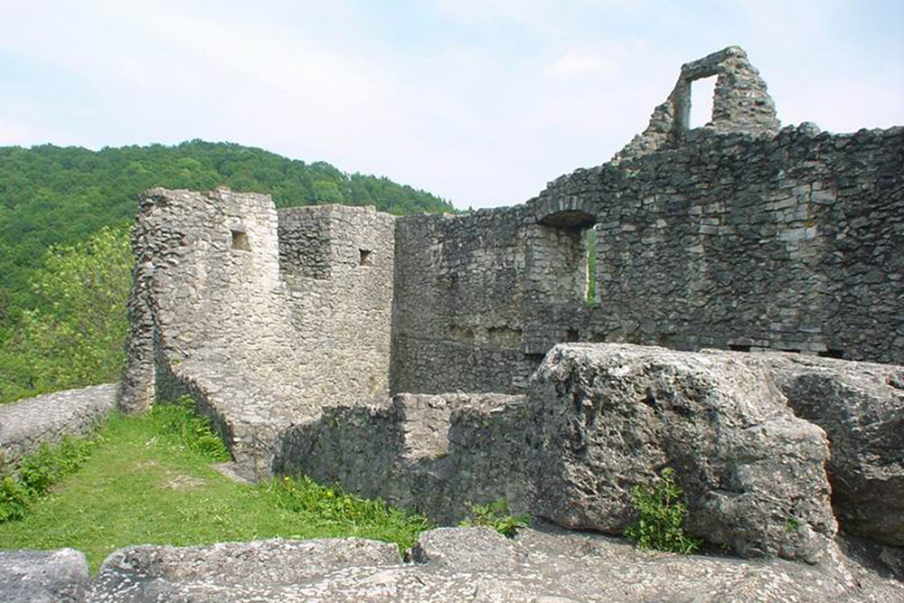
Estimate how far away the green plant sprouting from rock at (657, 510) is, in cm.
274.6
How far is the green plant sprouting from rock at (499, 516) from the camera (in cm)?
401.6
